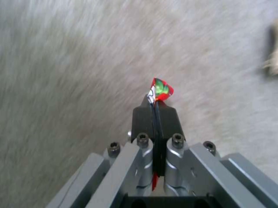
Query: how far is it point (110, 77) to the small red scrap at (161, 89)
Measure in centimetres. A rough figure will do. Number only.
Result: 5
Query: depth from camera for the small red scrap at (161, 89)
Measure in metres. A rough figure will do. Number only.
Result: 0.13
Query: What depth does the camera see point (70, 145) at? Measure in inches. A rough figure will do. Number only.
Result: 5
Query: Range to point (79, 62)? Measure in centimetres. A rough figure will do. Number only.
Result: 14
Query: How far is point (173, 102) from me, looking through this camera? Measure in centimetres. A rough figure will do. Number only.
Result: 15
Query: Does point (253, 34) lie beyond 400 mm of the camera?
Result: no
